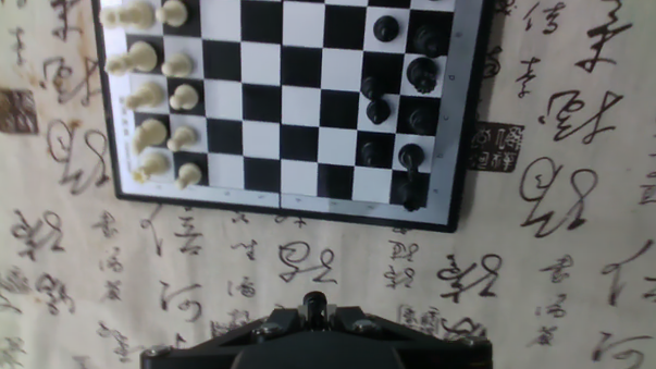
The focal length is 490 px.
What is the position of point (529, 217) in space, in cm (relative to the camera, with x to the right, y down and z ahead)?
(12.4, 2.0, 30.4)

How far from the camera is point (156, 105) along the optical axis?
11.30 inches

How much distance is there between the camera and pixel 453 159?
0.929ft

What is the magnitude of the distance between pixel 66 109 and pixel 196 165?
9.5cm

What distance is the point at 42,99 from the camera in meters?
0.316

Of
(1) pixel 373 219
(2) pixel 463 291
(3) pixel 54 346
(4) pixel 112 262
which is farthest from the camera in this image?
(3) pixel 54 346

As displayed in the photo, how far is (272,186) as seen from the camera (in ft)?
0.999

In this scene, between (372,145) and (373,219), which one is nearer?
(372,145)

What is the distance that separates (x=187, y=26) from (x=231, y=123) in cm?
5.8

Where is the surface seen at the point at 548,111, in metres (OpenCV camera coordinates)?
(0.125, -0.041, 0.279)

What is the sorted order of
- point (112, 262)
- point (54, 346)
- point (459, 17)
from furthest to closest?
point (54, 346) > point (112, 262) > point (459, 17)

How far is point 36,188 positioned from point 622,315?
15.83 inches

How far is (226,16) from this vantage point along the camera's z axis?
26.9cm

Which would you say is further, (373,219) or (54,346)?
(54,346)

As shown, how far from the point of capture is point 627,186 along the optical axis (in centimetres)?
29.0

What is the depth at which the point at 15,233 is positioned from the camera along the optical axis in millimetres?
359

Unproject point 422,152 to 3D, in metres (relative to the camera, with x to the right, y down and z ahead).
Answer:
(0.054, -0.018, 0.279)

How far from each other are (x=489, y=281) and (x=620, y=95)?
136 millimetres

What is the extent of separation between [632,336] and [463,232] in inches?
5.27

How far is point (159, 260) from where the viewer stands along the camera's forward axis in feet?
1.155

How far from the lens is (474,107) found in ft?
0.891

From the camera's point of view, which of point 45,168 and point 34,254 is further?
point 34,254

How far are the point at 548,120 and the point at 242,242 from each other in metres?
0.208
